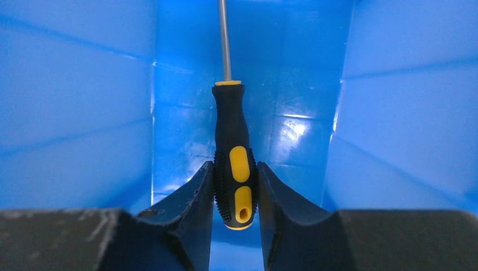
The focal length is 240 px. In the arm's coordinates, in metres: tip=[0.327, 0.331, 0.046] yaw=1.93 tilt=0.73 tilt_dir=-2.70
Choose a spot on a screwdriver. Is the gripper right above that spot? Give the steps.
Screwdriver: at (234, 163)
Going straight down, the gripper lands at: (237, 166)
Gap right in the picture ≈ 0.000 m
Gap up in the picture ≈ 0.009 m
Picture right, in the arm's axes = (cos(yaw), sin(yaw)) = (cos(1.93), sin(1.93)) = (-0.352, 0.936)
Picture up, in the arm's axes = (-sin(yaw), cos(yaw)) = (-0.936, -0.352)
Move = gap right · picture right + gap up · picture up = 0.000 · (-0.352, 0.936) + 0.009 · (-0.936, -0.352) = (-0.008, -0.003) m
Goal = tip + move = (0.327, 0.331) + (-0.008, -0.003) = (0.319, 0.328) m
Distance to move = √((-0.008)² + (-0.003)²) = 0.009 m
Lined up (within 0.02 m)? 0.009 < 0.02, so yes
